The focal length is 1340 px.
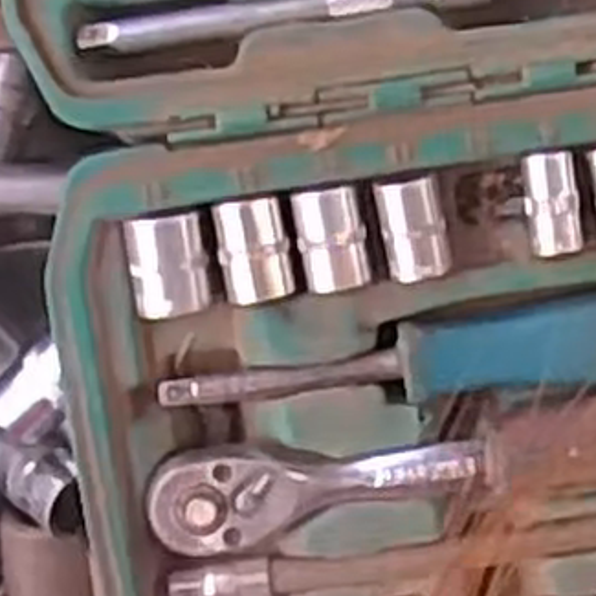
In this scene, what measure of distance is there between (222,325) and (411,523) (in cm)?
7.0

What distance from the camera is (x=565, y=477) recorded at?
0.330 meters

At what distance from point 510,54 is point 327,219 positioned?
59 millimetres

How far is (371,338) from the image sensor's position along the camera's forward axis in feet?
1.097

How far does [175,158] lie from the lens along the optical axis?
32.0 cm

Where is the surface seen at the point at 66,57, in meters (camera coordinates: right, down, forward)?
(-0.056, -0.058, 0.323)

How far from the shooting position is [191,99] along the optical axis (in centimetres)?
31.7

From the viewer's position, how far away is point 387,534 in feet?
1.124

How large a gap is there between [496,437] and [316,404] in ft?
0.150

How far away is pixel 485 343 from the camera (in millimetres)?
328

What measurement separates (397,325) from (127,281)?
68mm

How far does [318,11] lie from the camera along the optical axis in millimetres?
320

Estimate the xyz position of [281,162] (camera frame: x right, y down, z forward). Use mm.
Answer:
(-4, -32, 318)

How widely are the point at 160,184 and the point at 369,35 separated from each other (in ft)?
0.202

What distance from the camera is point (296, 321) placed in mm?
334

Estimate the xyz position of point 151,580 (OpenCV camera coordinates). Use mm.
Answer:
(-38, 73, 351)

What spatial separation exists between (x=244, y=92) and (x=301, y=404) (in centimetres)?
8.0

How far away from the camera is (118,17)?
1.068ft
